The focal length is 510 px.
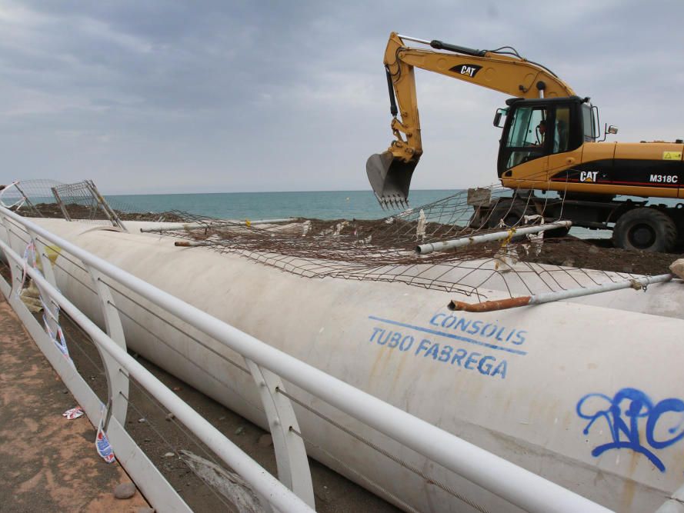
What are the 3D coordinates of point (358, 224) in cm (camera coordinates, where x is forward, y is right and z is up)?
(1387, 46, 87)

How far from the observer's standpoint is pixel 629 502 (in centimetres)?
209

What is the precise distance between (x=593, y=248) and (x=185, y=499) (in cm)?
804

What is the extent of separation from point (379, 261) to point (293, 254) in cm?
86

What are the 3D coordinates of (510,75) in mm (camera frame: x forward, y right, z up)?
(11331, 3721, 3991)

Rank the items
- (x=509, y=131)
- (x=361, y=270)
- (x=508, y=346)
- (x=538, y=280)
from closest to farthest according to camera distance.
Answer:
(x=508, y=346) → (x=361, y=270) → (x=538, y=280) → (x=509, y=131)

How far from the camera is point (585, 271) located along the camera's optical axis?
5.18 meters

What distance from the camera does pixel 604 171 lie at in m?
9.86

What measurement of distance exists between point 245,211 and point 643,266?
53.1m

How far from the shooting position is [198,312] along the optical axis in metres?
1.91

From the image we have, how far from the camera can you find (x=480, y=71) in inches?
458

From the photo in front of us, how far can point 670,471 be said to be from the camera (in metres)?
2.02

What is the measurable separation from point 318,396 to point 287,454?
54 centimetres

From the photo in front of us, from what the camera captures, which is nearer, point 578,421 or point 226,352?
point 578,421

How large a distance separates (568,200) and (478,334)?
28.9ft

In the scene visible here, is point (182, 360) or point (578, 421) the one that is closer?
point (578, 421)

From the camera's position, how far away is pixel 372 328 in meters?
3.25

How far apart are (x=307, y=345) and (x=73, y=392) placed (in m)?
1.53

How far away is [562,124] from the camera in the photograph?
32.8 feet

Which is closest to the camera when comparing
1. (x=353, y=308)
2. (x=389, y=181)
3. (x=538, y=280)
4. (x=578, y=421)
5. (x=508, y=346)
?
(x=578, y=421)

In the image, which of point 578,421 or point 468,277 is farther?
point 468,277

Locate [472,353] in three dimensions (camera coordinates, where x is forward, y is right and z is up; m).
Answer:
(2.79, 0.71, -0.53)

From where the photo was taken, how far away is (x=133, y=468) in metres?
2.56
